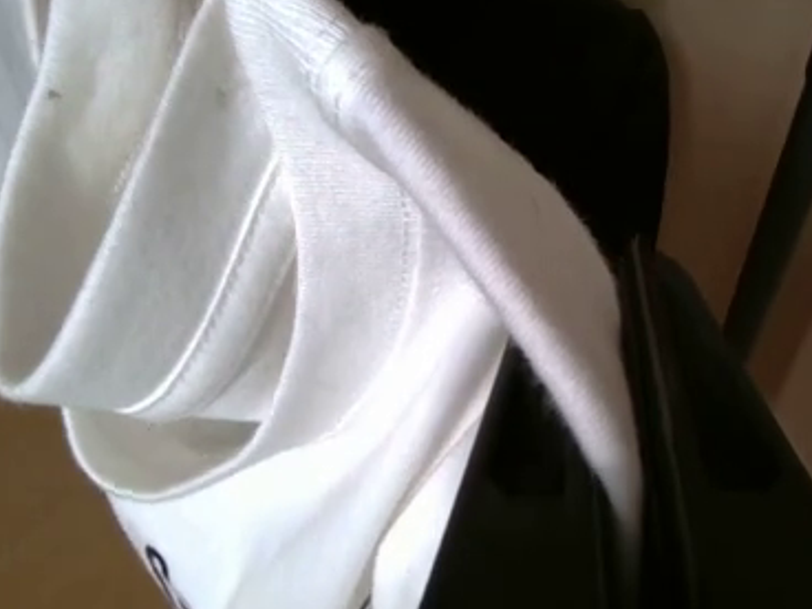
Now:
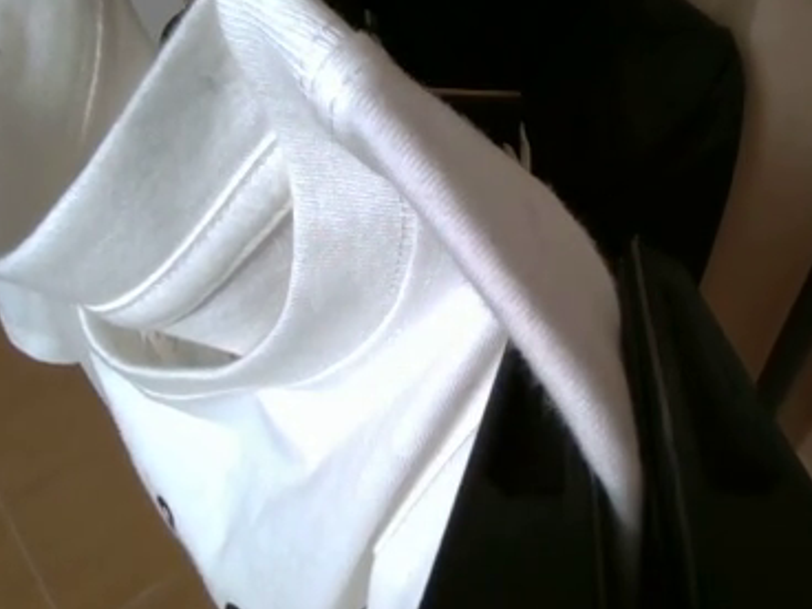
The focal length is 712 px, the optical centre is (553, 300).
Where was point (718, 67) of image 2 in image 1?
[633, 51]
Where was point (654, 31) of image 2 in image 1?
[563, 20]
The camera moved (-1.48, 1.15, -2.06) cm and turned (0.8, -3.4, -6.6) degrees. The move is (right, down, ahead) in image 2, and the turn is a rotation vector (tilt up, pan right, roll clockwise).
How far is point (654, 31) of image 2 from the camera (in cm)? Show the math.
Same point in image 1: (563, 20)
Lens distortion: small
Without the rotation = (563, 20) rotated by (-0.8, 3.4, 6.6) degrees = (637, 36)
Shift in x = 637 - 654 = -17 px
Pixels from centre = 637 - 553 = 84 px
Depth = (focal length * move right - pixels from centre * move ahead) / shift = (712 * (-1.48) - 84 * (-2.06)) / (-17) = (-1053.76 - (-173.04)) / (-17) = -880.72 / (-17) = 51.8 cm
